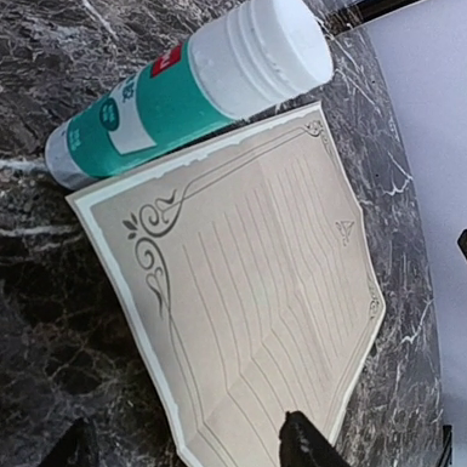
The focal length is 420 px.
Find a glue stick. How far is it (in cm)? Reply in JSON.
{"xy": [260, 55], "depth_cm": 7.6}
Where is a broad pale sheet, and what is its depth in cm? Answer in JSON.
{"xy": [231, 243], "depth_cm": 17.5}
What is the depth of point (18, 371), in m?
0.107
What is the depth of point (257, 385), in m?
0.173
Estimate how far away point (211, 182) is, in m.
0.172
